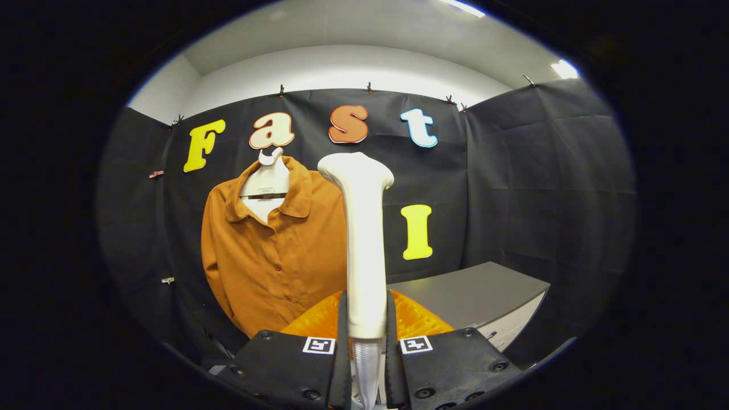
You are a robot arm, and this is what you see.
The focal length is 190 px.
(1) How much distance lies between the garment steamer at <363, 240> and the orange-brown shirt at <273, 250>, point to point?
A. 18 centimeters B. 66 centimeters C. 35 centimeters D. 9 centimeters
Solution: C. 35 centimeters
(2) How much distance lies between the spot at pixel <371, 352> and the grey table at <473, 292>, point to point?
A. 320 centimeters B. 168 centimeters C. 88 centimeters D. 46 centimeters
Solution: D. 46 centimeters
(3) How much distance lies between the spot at pixel <440, 155> and the spot at pixel <301, 162>, point to point?
A. 131 centimeters B. 73 centimeters
Solution: B. 73 centimeters
